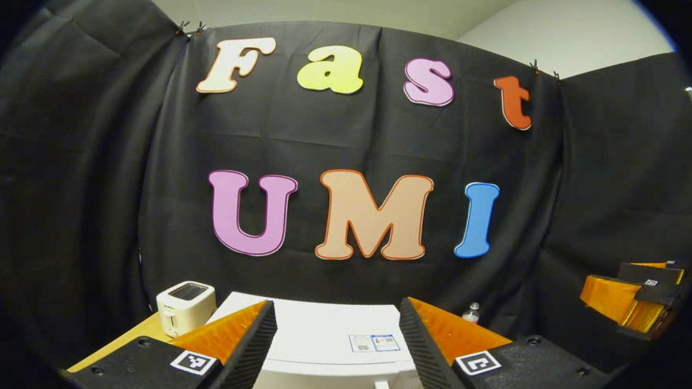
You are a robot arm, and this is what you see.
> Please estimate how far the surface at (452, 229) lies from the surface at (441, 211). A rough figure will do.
~3 inches
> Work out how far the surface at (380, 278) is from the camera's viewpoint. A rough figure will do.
Around 28 inches.
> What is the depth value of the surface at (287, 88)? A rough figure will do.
Roughly 30 inches from the viewpoint.
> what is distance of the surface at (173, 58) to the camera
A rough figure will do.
Somewhere near 29 inches.
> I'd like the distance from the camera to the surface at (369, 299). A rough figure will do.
28 inches from the camera.
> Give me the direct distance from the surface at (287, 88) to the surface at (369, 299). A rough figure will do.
approx 32 inches
